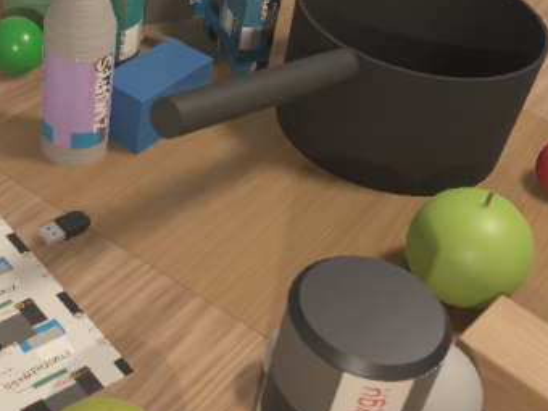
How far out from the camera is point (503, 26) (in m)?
0.691

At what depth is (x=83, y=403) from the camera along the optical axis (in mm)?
395

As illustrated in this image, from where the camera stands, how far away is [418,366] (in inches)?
14.19

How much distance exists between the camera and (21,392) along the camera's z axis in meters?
0.458

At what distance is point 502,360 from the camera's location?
489mm

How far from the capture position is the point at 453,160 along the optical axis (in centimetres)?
62.2

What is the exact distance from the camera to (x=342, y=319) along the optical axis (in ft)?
1.211

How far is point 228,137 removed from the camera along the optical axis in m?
0.651
